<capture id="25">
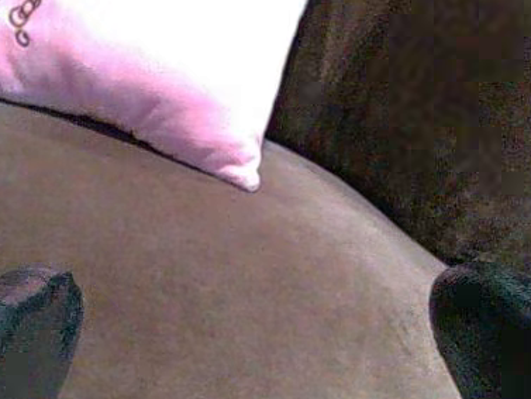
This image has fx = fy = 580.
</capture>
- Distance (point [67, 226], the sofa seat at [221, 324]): 0.117 meters
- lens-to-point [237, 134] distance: 0.496 meters
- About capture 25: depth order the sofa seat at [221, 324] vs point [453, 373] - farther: the sofa seat at [221, 324]
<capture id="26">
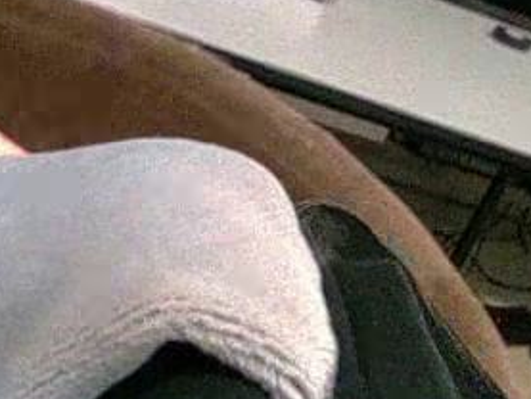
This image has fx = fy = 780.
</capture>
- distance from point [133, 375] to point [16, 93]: 0.630 meters
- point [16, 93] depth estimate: 0.650 meters
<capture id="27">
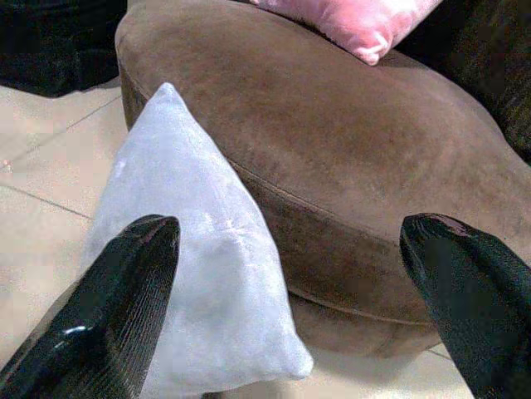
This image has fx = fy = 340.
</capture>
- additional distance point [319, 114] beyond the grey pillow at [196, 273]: 0.131 meters
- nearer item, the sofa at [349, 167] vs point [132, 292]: point [132, 292]
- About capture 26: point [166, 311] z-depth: 0.062 meters
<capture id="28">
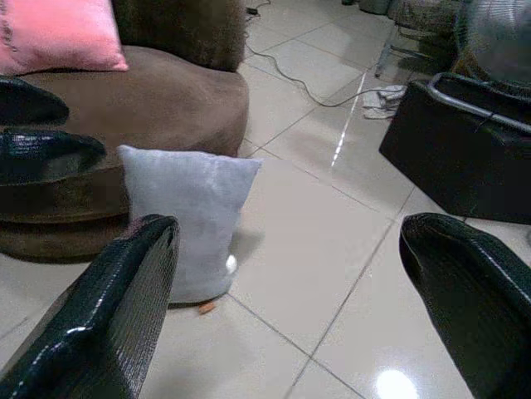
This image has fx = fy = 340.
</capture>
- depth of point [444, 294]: 0.082 meters
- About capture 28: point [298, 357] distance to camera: 0.774 meters
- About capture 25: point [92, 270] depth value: 0.337 meters
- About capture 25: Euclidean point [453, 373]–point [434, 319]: 0.010 meters
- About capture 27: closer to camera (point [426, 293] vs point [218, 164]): point [426, 293]
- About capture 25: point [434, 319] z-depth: 0.106 meters
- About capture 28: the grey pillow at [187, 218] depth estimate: 0.655 meters
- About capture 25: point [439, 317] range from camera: 0.103 meters
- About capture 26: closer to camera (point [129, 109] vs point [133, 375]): point [133, 375]
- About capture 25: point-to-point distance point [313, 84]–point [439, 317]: 0.637 meters
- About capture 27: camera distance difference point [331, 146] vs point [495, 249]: 0.273 meters
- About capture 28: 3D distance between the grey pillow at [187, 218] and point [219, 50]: 0.510 meters
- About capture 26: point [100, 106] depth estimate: 0.649 meters
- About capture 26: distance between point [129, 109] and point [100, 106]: 0.025 meters
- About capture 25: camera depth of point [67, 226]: 0.358 meters
